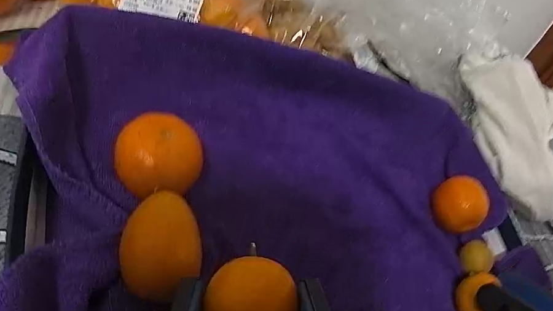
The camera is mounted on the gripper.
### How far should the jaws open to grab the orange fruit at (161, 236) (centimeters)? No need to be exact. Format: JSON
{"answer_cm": 3}

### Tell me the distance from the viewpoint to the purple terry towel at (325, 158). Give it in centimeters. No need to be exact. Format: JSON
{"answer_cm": 24}

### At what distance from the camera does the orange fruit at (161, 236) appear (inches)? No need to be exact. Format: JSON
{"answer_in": 5}

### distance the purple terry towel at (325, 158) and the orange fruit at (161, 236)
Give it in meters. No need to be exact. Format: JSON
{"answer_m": 0.14}

